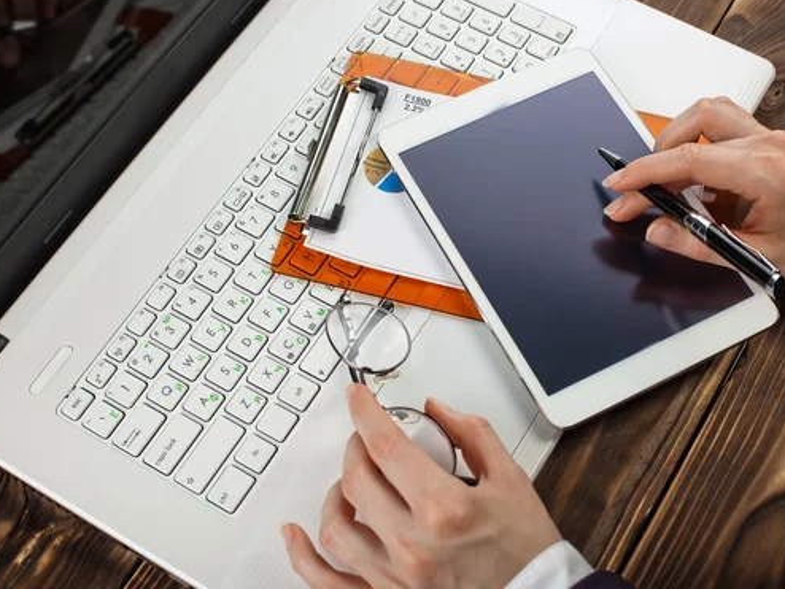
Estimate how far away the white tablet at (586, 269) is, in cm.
63.4
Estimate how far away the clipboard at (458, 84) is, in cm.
65.4
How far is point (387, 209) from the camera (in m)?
0.667
